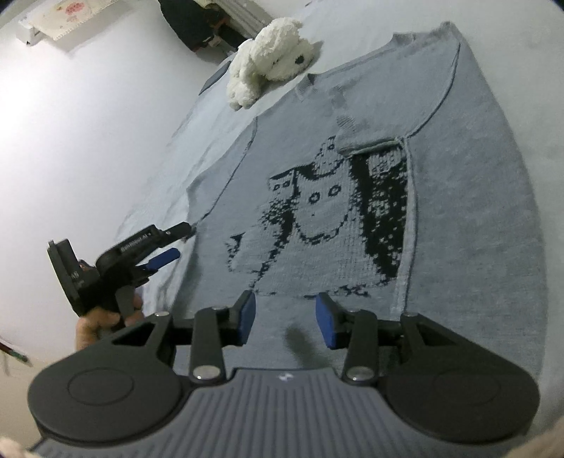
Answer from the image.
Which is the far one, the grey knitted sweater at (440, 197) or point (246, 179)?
Point (246, 179).

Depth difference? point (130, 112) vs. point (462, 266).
About 144.4 centimetres.

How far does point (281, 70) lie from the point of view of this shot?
About 44.6 centimetres.

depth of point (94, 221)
About 136.9 centimetres.

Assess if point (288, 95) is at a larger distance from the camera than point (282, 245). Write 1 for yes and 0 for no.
1

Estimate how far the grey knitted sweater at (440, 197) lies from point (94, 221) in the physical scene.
About 181.0 centimetres.

